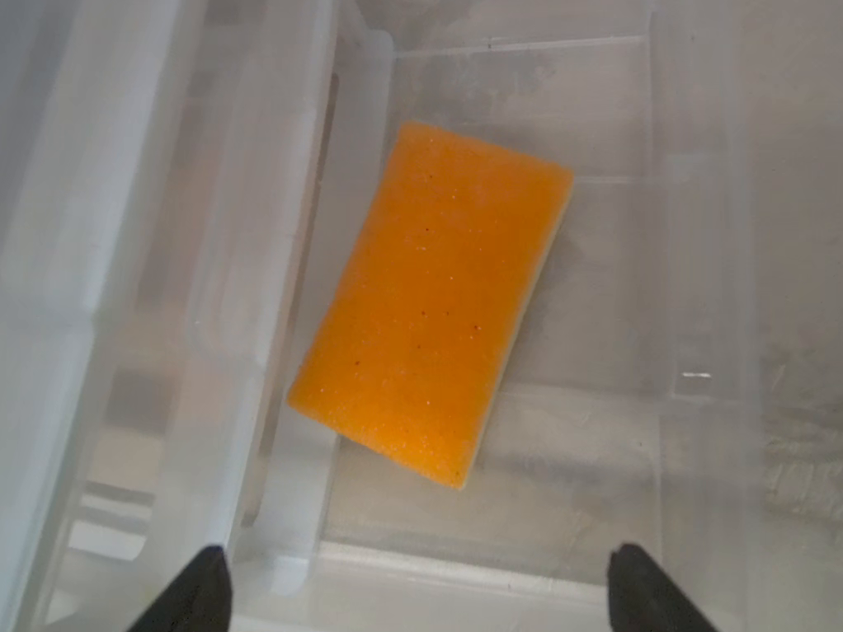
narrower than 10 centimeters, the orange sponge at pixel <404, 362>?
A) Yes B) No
A
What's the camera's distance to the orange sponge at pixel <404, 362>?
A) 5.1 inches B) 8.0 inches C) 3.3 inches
B
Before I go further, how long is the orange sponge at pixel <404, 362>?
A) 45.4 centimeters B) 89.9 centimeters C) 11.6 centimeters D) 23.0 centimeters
C
